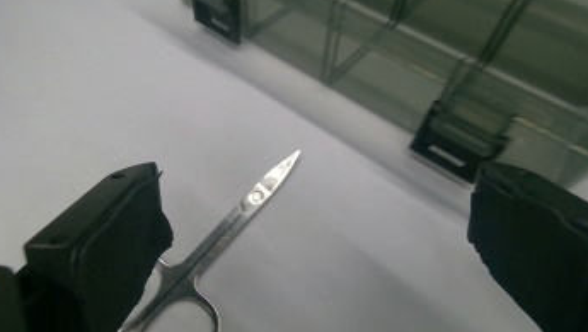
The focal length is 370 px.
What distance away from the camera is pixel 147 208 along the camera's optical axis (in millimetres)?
84

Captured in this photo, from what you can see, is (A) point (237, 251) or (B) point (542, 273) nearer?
(B) point (542, 273)

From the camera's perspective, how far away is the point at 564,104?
0.164 meters

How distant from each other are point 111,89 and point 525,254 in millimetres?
156

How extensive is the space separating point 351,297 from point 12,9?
0.694ft

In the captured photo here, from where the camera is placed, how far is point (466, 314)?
114mm

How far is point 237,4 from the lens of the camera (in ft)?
0.508

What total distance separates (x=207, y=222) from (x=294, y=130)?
0.051 metres

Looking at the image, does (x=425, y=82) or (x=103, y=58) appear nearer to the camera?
(x=425, y=82)

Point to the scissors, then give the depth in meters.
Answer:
(253, 201), 0.130 meters

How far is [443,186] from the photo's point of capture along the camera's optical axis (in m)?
0.139

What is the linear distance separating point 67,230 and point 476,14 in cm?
17.6

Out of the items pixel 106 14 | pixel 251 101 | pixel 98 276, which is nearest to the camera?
pixel 98 276

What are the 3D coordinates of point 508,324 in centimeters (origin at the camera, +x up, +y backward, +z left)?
(-4.8, -11.4, -6.5)

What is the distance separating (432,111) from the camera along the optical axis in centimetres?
12.5

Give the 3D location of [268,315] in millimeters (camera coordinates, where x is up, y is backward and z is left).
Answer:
(-44, -110, 8)

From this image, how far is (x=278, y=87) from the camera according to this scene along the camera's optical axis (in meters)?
0.162

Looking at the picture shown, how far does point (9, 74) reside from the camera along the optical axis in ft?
0.509
